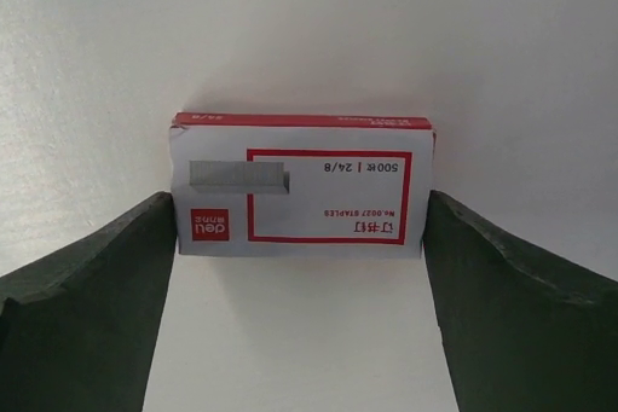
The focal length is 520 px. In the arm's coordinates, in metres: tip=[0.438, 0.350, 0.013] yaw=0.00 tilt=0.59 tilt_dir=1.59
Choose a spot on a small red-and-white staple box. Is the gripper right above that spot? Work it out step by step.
Small red-and-white staple box: at (298, 184)
Going straight down, the gripper lands at: (298, 202)
Error right in the image ≈ 0.001 m
Error up in the image ≈ 0.010 m
Image right, in the arm's axes = (cos(yaw), sin(yaw)) = (cos(0.00), sin(0.00)) = (1.000, 0.000)
Image up, in the arm's axes = (-sin(yaw), cos(yaw)) = (0.000, 1.000)
Move = error right · image right + error up · image up = 0.001 · (1.000, 0.000) + 0.010 · (0.000, 1.000) = (0.001, 0.010) m
Target = tip + move = (0.438, 0.350) + (0.001, 0.010) = (0.439, 0.360) m
Distance to move = √(0.001² + 0.010²) = 0.010 m
Lined up (within 0.02 m)? 0.010 < 0.02, so yes
